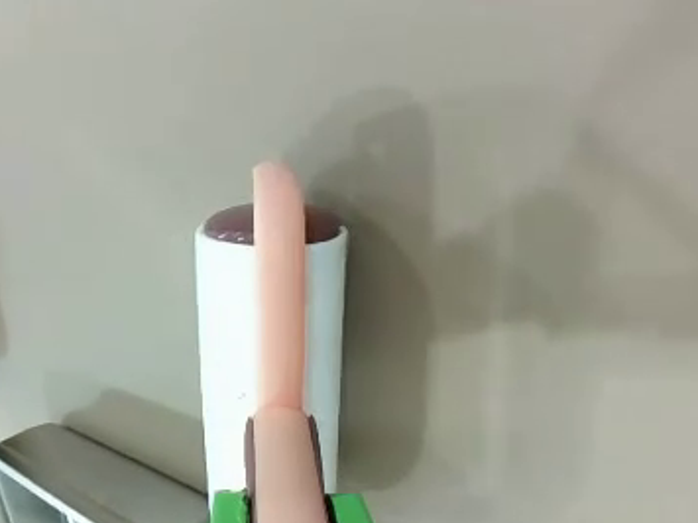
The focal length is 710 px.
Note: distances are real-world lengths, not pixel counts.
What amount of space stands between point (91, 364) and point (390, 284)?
19.5 cm

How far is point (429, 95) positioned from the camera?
0.191m

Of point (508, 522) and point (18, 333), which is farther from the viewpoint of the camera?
point (18, 333)

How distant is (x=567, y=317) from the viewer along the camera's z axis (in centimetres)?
18.3

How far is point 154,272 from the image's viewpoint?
0.286m

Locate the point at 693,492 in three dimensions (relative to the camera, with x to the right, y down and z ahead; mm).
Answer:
(94, 60, 171)

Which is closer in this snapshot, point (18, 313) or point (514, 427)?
point (514, 427)

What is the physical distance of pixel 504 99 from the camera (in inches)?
7.00

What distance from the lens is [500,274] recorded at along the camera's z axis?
0.192m

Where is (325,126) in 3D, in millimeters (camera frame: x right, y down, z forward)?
(-7, -41, 214)

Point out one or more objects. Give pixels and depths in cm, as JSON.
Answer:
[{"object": "roll", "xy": [225, 356], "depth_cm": 18.5}]

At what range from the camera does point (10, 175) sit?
340mm

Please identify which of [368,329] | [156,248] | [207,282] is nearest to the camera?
[207,282]

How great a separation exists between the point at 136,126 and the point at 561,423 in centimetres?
18.8

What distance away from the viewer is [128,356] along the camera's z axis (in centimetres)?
31.7

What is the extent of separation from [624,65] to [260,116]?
0.117 metres

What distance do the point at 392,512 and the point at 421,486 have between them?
0.020 meters

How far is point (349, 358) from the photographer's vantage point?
0.234 meters
